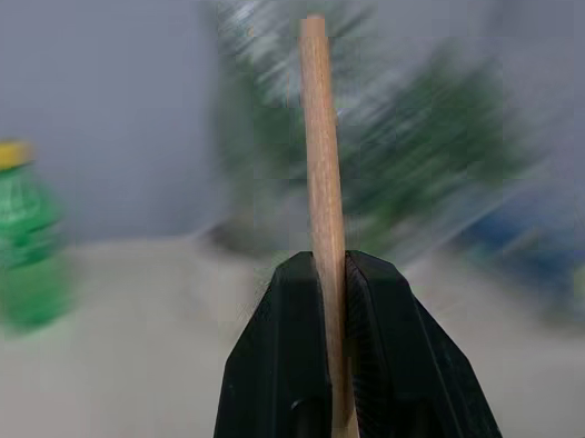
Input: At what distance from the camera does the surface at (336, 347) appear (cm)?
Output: The camera is 8.4 centimeters from the surface at (336, 347).
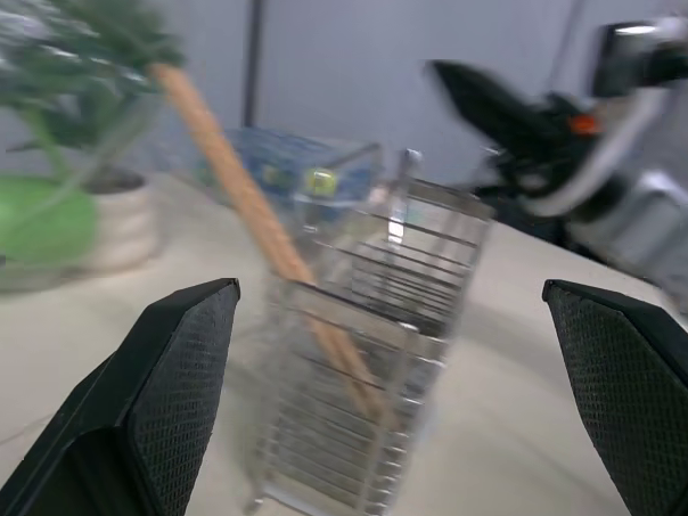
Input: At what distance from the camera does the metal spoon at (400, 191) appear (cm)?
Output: The camera is 33.4 centimeters from the metal spoon at (400, 191).
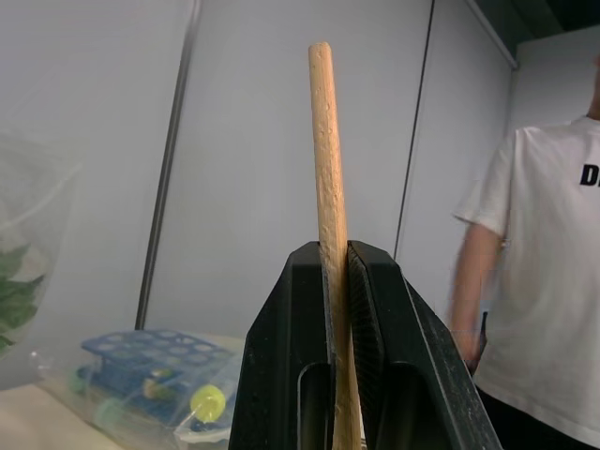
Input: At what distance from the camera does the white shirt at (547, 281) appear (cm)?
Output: The camera is 81.0 centimeters from the white shirt at (547, 281).
